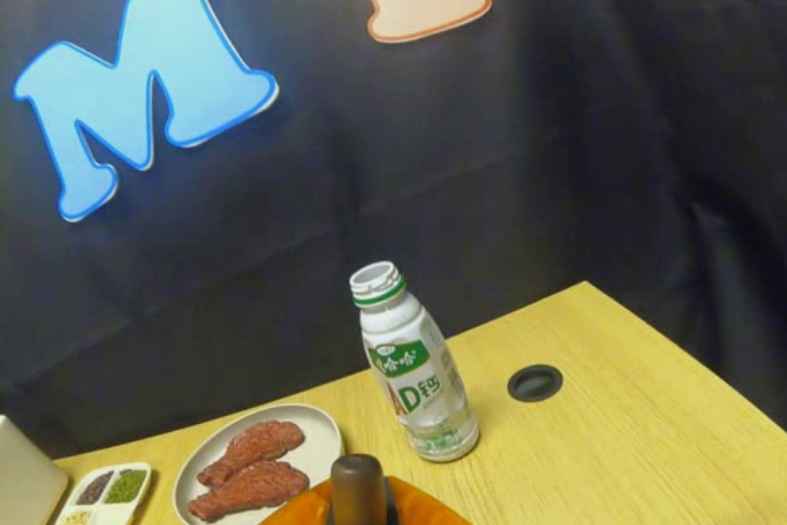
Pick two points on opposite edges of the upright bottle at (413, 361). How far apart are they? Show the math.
Physical span ~ 5.7 cm
Endpoints: (378, 379), (445, 346)
Apparent span = sqrt((445 - 378)**2 + (379 - 346)**2) = 75 px
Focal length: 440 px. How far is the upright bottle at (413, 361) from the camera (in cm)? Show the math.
Distance = focal length * physical span / apparent span = 440 * 5.7 / 75 = 33.4 cm
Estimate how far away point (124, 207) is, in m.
0.485
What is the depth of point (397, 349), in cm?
30.9
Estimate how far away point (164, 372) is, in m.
0.571
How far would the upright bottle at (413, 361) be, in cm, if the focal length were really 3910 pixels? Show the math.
Distance = focal length * physical span / apparent span = 3910 * 5.7 / 75 = 297.2 cm
